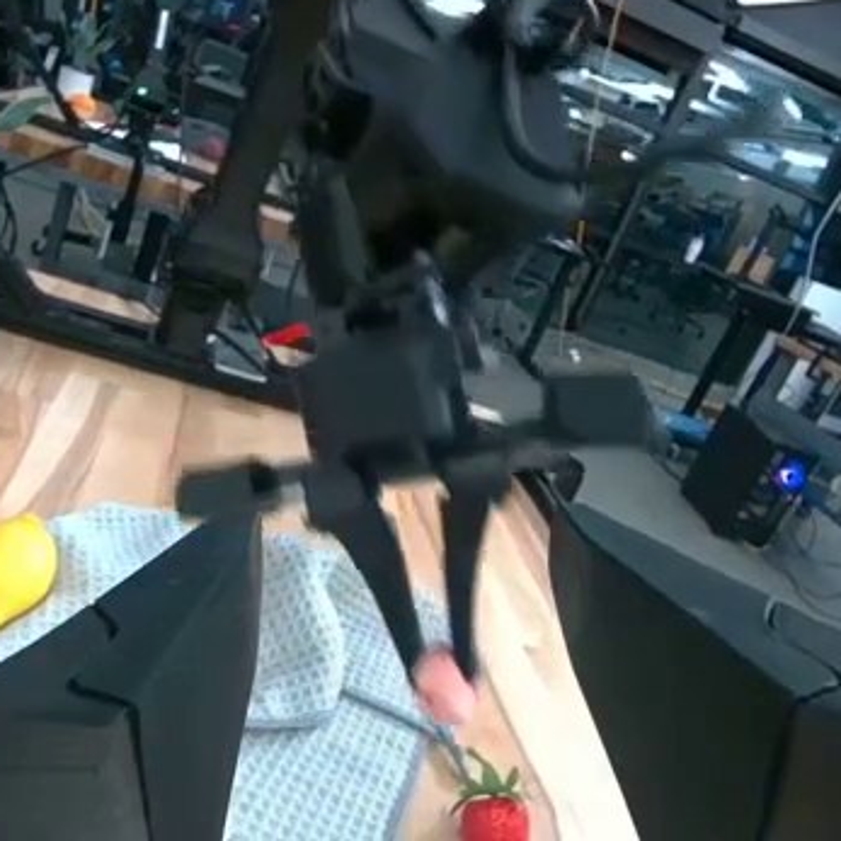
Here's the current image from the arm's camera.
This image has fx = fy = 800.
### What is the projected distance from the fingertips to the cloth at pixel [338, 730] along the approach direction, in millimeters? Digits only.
227

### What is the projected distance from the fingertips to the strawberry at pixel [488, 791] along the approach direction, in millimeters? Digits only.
217

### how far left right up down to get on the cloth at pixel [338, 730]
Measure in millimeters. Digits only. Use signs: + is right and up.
[-18, -246]

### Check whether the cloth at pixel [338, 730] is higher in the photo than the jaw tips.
no

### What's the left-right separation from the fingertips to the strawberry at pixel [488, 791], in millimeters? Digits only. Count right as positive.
60

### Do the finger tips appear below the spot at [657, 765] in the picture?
no

